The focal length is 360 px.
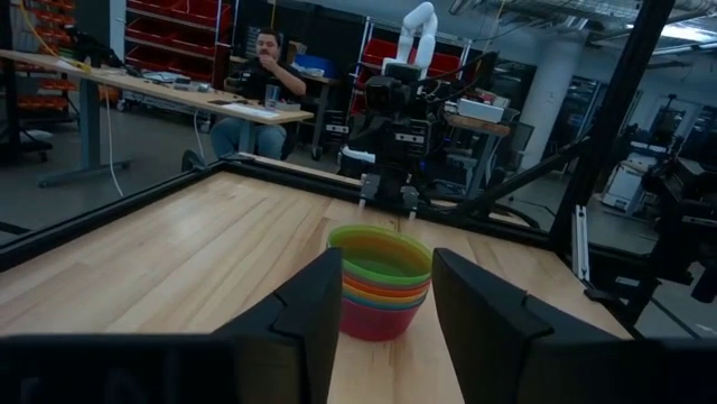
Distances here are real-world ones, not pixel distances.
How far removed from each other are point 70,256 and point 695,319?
3912mm

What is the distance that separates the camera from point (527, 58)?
4.679 m

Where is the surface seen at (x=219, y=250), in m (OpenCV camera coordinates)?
(-0.184, 0.059, 0.470)

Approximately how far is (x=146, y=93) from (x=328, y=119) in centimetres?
189.2

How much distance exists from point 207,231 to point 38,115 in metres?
3.457

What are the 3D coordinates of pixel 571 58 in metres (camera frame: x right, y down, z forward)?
(2.680, -1.859, 4.565)

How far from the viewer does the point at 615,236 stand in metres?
3.514

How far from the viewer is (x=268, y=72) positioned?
2.533m

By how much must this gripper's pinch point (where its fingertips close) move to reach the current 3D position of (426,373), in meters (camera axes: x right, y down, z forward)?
(0.052, 0.141, 0.236)

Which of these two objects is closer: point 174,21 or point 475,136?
point 475,136

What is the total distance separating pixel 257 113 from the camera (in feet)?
6.716

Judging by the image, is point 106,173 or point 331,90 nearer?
point 106,173

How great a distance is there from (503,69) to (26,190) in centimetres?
495.1

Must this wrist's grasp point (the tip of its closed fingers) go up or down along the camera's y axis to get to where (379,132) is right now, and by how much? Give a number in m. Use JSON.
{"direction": "up", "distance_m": 0.133}

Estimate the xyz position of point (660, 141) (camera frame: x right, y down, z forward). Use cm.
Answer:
(380.8, -80.6, 456.0)

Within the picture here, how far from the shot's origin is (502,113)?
2479 mm

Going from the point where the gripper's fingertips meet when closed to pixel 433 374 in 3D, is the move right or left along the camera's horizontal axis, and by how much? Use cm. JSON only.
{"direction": "right", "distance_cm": 5.9}

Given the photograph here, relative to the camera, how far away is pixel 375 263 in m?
0.436

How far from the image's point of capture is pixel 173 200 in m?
0.583

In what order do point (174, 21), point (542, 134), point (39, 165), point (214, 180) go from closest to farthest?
point (214, 180)
point (39, 165)
point (174, 21)
point (542, 134)

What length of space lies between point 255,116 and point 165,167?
5.244 ft

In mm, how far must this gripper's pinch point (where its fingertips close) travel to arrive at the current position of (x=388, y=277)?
239

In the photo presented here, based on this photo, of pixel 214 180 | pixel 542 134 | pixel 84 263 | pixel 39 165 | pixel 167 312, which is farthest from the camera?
pixel 542 134

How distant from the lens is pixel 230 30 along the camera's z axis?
415.0 centimetres

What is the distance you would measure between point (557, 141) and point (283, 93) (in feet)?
12.594

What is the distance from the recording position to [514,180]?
29.65 inches
